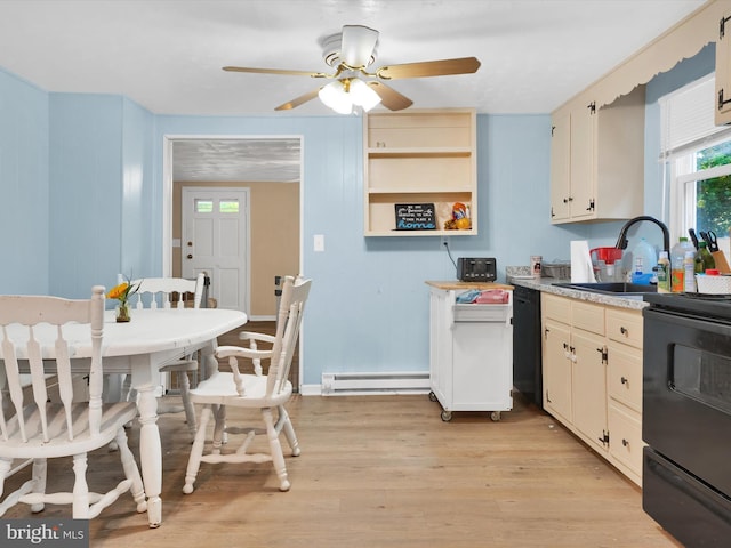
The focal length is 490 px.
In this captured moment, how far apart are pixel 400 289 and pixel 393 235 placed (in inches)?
17.0

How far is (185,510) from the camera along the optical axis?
1994 mm

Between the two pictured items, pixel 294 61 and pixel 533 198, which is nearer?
pixel 294 61

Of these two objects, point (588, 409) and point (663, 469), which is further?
point (588, 409)

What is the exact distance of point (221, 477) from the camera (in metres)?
2.30

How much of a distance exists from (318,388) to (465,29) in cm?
262

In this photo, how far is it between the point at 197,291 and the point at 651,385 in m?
2.41

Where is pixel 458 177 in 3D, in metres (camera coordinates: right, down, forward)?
(0.71, -0.74, 3.75)

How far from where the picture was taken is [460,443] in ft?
8.95

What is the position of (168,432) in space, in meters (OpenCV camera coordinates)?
(-1.18, 0.94, 2.92)

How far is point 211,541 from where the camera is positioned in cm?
178

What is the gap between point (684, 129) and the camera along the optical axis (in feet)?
8.75

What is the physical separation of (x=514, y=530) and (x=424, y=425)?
47.0 inches

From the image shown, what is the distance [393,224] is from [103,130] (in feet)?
7.01

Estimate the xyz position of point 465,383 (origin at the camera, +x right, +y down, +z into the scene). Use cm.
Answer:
(62, 68, 305)

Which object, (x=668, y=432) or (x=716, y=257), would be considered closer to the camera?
(x=668, y=432)

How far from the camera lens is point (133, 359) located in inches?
71.9

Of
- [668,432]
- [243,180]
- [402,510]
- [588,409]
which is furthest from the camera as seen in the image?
[243,180]

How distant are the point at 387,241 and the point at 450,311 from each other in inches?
38.4

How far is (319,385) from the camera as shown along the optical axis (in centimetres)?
375

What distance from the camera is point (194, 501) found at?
207cm

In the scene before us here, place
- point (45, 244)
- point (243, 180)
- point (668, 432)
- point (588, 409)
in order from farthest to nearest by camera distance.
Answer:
point (243, 180), point (45, 244), point (588, 409), point (668, 432)

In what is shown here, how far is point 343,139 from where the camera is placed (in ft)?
12.4
